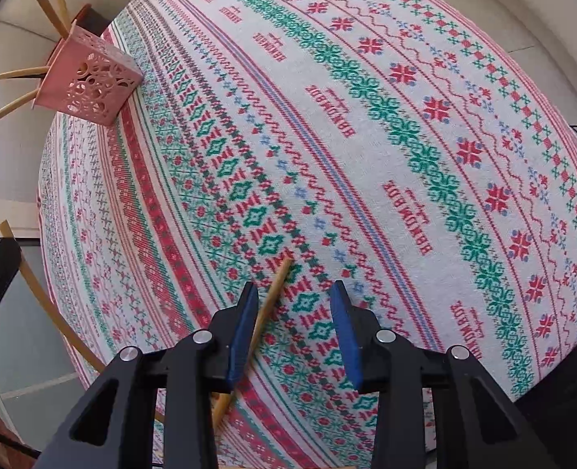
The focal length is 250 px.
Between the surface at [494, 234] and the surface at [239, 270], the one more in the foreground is the surface at [494, 234].
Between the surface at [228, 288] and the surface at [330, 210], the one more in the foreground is the surface at [330, 210].
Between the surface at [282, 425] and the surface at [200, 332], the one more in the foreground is the surface at [200, 332].
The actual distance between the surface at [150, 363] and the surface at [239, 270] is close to 3.2 inches.
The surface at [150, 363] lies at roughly 2.8 inches from the camera.
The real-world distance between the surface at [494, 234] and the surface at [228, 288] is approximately 6.1 inches.
